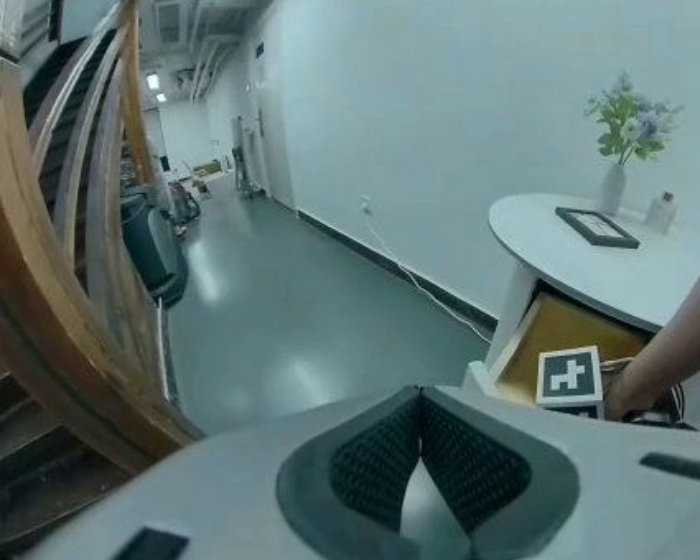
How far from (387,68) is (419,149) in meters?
0.456

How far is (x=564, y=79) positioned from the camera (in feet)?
1.417

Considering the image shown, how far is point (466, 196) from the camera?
0.917 m

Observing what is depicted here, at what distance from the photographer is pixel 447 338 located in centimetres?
111.6

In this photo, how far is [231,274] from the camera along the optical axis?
181.8 cm

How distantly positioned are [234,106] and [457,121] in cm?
389.2

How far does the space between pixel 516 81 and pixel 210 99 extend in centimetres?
443.6

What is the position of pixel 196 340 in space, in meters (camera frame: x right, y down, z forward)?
(-0.842, 0.324, 1.311)

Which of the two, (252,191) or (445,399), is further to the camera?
(252,191)

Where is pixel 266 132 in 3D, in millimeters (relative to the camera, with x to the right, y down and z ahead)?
(-1020, -1642, 2618)

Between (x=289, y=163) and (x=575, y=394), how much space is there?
262.4 centimetres

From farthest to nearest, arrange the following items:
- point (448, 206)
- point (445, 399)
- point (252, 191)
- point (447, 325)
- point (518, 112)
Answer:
point (252, 191)
point (447, 325)
point (448, 206)
point (518, 112)
point (445, 399)

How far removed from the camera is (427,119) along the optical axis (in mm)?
923

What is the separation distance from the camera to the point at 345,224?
6.077 feet

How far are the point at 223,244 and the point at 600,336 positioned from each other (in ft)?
8.391

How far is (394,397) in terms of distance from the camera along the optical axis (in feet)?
0.315

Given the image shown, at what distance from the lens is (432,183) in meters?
1.044

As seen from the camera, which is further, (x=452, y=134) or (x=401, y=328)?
(x=401, y=328)

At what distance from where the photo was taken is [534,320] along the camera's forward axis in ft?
1.169

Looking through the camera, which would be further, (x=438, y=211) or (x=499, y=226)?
(x=438, y=211)

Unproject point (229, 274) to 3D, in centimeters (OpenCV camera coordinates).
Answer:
(-88.1, -3.7, 182.1)

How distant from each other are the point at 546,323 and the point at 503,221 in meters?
0.226

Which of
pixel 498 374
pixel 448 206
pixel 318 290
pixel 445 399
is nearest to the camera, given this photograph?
pixel 445 399
